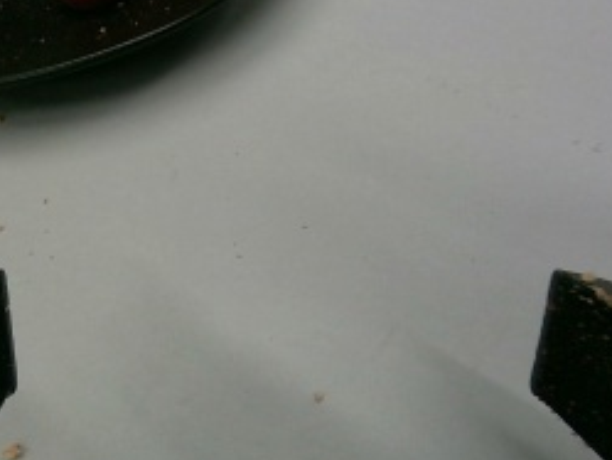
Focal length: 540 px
Tell me the distance between the camera and the spot at pixel <278, 451>. Measure in inches. Just the number.
4.4
Tell me the distance between the camera and the spot at pixel <308, 424>. Measure in inches. Just the number.
4.5
Tell me the distance between the camera and the spot at pixel <158, 158>. Measure in inches. Just the number.
6.4
Tell me the distance between the camera and the spot at pixel <507, 232>. Measure in inches. Just the number.
5.6
Tell me the distance between the camera and the spot at pixel <406, 291>. Measure in inches. Just the number.
5.2
Tell me the distance between the camera and the spot at pixel <603, 225>. Measure in inches. Just the number.
5.6
What's the straight distance from the spot at pixel <507, 232> over to the spot at pixel <473, 33>? Measure in inches. Just the number.
3.3
